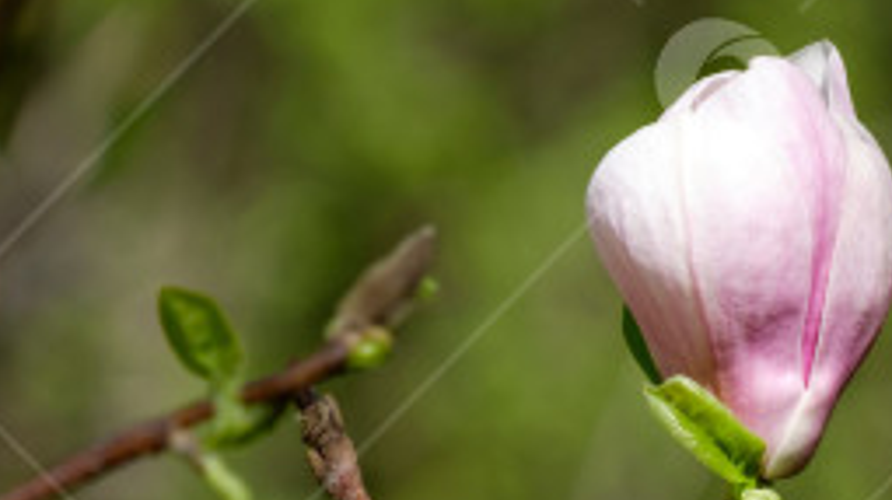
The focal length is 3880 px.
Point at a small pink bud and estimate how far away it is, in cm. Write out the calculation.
Location: (757, 243)
Endpoints: (739, 71), (778, 477)
Size in the image = sqrt((778 - 739)**2 + (477 - 71)**2) = 408 px
Actual size ~ 5.8 cm
Depth = focal length * actual size / size in the image = 3880 * 5.8 / 408 = 55.2 cm
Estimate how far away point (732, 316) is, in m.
0.56
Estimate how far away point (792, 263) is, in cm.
55.6
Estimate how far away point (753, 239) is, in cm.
55.1
